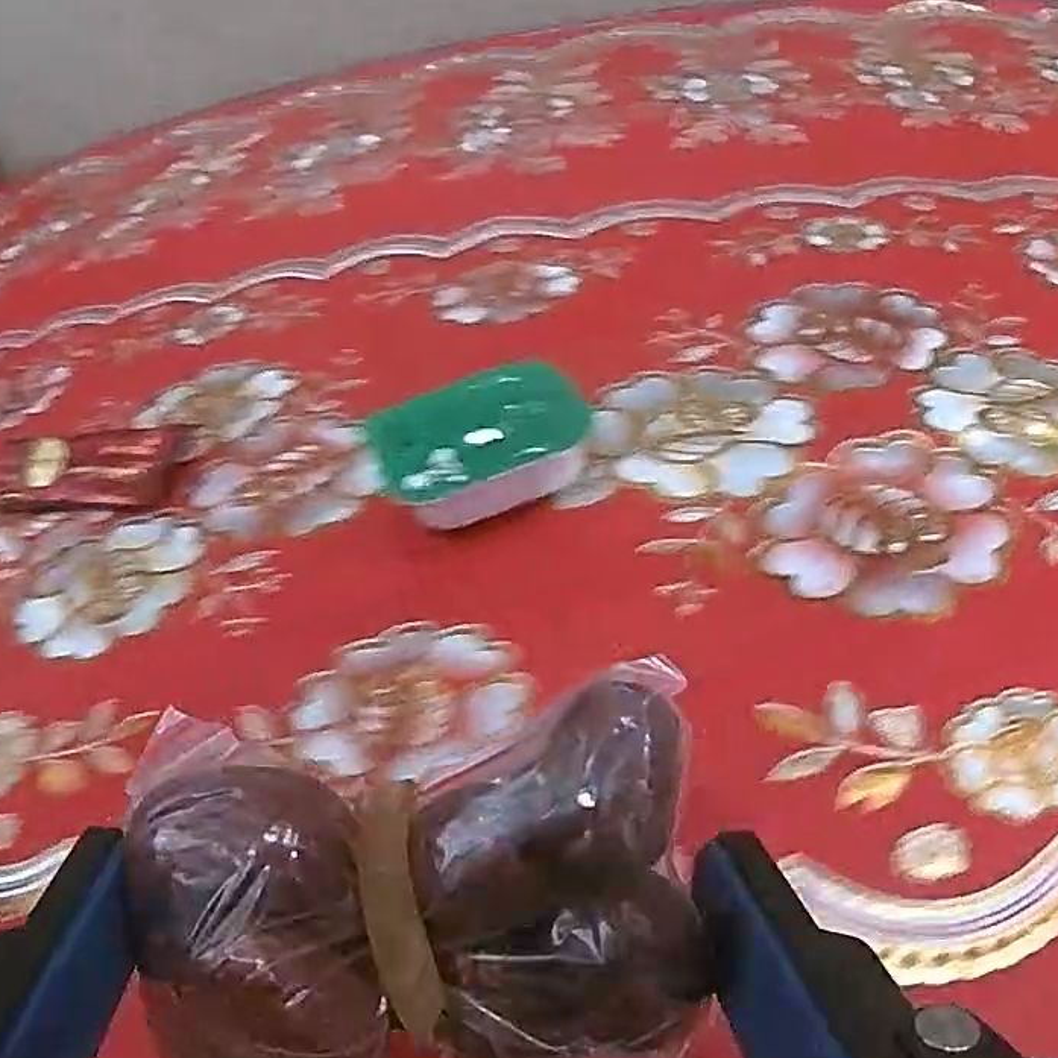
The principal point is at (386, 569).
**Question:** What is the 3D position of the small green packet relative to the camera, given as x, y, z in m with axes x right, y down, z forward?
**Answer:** (0.015, -0.036, 0.220)

